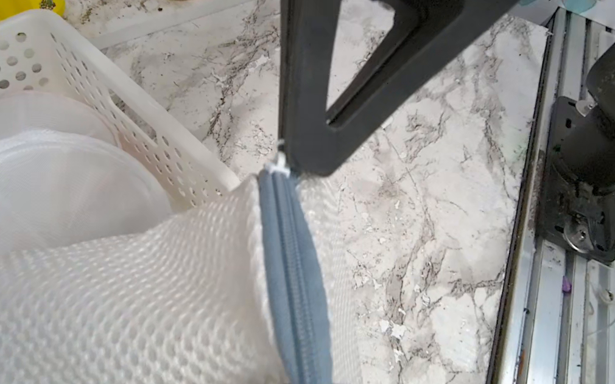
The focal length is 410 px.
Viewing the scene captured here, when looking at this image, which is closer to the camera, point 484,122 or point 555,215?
point 555,215

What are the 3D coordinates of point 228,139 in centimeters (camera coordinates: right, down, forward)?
(-7.7, -4.9, 40.4)

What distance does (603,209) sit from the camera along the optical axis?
0.399 m

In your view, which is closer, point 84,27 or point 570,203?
point 570,203

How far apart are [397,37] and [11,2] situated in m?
0.422

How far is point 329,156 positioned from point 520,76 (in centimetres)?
50.4

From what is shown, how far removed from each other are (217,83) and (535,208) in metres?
0.351

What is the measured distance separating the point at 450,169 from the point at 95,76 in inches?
13.45

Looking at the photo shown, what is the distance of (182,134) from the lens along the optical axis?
298 millimetres

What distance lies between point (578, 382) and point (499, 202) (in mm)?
155

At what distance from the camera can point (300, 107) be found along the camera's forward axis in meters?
0.107

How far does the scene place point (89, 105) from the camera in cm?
37.8

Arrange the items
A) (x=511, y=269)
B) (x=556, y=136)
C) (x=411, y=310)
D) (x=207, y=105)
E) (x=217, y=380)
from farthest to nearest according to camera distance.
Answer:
(x=556, y=136) > (x=207, y=105) > (x=511, y=269) > (x=411, y=310) > (x=217, y=380)

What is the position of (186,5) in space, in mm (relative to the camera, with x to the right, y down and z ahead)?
(-143, -208, 481)

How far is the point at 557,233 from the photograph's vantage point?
385 millimetres

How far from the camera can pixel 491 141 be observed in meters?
0.452

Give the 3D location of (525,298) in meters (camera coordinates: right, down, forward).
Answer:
(0.189, 0.086, 0.357)

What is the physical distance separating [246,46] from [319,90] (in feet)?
1.327

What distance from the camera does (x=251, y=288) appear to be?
100 millimetres

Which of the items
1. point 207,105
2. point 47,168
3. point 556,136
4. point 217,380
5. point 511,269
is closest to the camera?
point 217,380

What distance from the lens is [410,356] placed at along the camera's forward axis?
0.320 meters

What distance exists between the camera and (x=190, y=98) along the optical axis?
1.395ft

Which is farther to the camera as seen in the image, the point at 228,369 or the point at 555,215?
the point at 555,215
